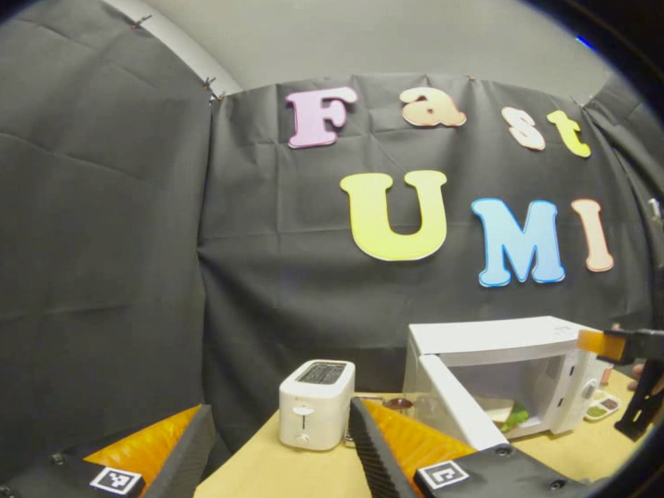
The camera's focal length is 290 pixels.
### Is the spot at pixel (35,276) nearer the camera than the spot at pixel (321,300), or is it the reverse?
The spot at pixel (35,276) is the nearer one.

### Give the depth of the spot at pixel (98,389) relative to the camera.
Somewhere near 16.1 inches.

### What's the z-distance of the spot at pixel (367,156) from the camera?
39.2 inches from the camera.

